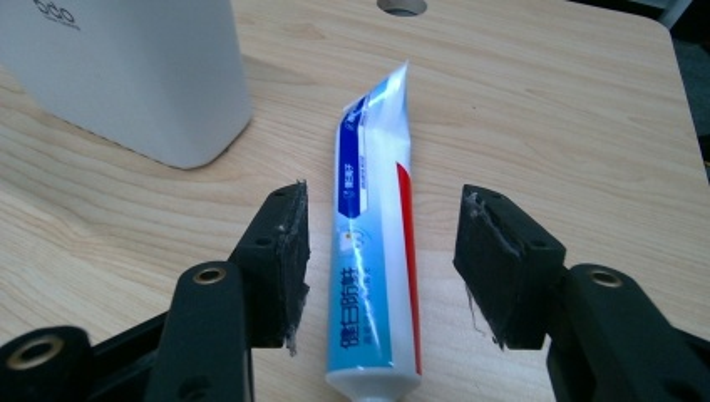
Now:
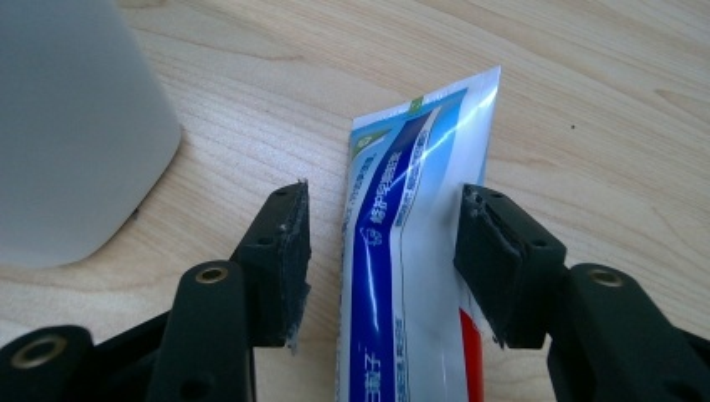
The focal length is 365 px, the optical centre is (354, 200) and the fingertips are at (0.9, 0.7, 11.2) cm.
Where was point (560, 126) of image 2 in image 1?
[466, 107]
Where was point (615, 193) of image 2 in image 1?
[501, 136]
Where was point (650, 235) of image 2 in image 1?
[523, 155]
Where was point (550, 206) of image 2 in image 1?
[460, 143]
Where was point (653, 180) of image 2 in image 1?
[525, 130]
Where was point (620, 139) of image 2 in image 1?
[504, 112]
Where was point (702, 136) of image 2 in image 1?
[556, 110]
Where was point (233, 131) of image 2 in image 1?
[278, 115]
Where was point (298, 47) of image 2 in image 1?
[313, 78]
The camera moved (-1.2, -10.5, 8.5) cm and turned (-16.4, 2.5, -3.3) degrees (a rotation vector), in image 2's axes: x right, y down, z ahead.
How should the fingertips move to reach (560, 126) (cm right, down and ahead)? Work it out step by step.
In image 1: (466, 107)
Lens distortion: small
With the camera's turn undone = (466, 107) rotated by (16.4, -2.5, 3.3) degrees = (470, -7)
Parallax in y = -7 − 126 = -133 px
Pixels from centre = -7 − 200 = -207 px
Depth = (focal length × move down − pixels from centre × move ahead) ÷ parallax = (365 × (-10.5) − (-207) × 8.5) ÷ (-133) = (-3832.5 − (-1759.5)) ÷ (-133) = -2073 ÷ (-133) = 15.6 cm
Right of the camera = (x − centre x) × depth ÷ focal length = (560 − 354) × 15.6 ÷ 365 = 8.8 cm
Down from the camera = (y − centre y) × depth ÷ focal length = (126 − 200) × 15.6 ÷ 365 = -3.2 cm
From the fingertips = (right, down, depth) − fingertips = (8.8, -3.2, 15.6) − (0.9, 0.7, 11.2) = (7.9, -3.9, 4.4) cm
Would the fingertips close on that exact spot? no
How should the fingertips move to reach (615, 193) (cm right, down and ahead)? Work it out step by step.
In image 1: (501, 136)
Lens distortion: small
With the camera's turn undone = (501, 136) rotated by (16.4, -2.5, 3.3) degrees = (502, 31)
Parallax in y = 31 − 193 = -162 px
Pixels from centre = 31 − 200 = -169 px
Depth = (focal length × move down − pixels from centre × move ahead) ÷ parallax = (365 × (-10.5) − (-169) × 8.5) ÷ (-162) = (-3832.5 − (-1436.5)) ÷ (-162) = -2396 ÷ (-162) = 14.8 cm
Right of the camera = (x − centre x) × depth ÷ focal length = (615 − 354) × 14.8 ÷ 365 = 10.6 cm
Down from the camera = (y − centre y) × depth ÷ focal length = (193 − 200) × 14.8 ÷ 365 = -0.3 cm
From the fingertips = (right, down, depth) − fingertips = (10.6, -0.3, 14.8) − (0.9, 0.7, 11.2) = (9.7, -1.0, 3.6) cm
Would the fingertips close on that exact spot? no
